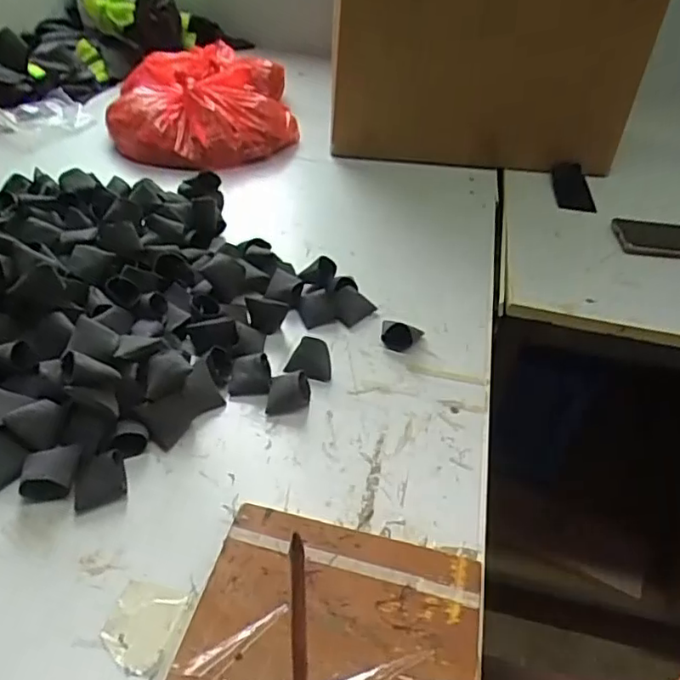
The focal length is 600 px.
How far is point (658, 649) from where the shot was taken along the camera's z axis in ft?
3.713

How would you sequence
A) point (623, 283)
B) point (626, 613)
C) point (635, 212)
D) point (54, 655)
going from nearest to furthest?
point (54, 655)
point (623, 283)
point (626, 613)
point (635, 212)

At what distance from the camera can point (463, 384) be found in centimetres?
58.4

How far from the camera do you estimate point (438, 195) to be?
3.088 ft

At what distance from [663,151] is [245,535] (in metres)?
1.103

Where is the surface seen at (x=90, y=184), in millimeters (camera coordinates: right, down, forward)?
(-310, -194, 745)

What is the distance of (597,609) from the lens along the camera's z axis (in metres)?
1.104

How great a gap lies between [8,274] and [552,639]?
3.742 ft

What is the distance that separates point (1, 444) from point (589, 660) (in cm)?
112.8

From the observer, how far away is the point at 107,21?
1.157 m

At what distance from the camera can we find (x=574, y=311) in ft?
2.246

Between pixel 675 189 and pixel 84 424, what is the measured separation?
1.259 meters

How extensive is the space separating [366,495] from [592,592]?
0.831 m

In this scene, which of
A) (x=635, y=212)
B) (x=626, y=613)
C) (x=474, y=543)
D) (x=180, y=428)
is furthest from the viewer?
(x=635, y=212)

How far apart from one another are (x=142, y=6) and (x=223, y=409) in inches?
37.85

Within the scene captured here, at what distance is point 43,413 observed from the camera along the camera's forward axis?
1.552 feet

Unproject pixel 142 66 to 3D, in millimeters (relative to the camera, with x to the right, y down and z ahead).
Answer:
(-329, -456, 999)

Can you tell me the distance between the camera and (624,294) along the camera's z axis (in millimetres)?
758

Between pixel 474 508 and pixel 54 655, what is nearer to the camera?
pixel 54 655

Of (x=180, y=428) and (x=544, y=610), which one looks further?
(x=544, y=610)

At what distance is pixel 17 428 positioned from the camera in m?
0.463

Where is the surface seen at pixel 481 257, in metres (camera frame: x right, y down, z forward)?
(0.242, -0.141, 1.023)

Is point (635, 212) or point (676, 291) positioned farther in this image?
point (635, 212)
